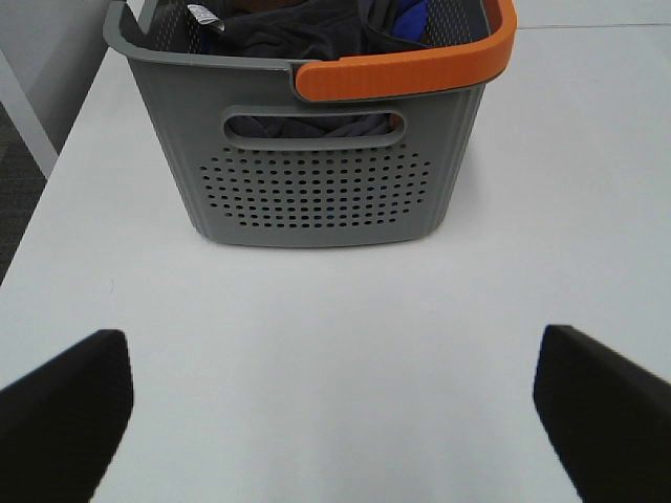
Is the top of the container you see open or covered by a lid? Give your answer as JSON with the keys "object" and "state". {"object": "basket", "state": "open"}
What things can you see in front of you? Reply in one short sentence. I can see a grey basket with an orange handle, some dark and blue fabric, and a white surface.
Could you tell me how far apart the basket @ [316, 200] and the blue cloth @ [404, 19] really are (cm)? 27.2cm
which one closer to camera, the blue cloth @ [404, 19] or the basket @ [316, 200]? The basket
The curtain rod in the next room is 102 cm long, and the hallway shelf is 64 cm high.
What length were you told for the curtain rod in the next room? 102 cm
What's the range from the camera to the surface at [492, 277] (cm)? 43.6cm
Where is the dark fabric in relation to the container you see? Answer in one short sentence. The dark fabric is inside the grey basket.
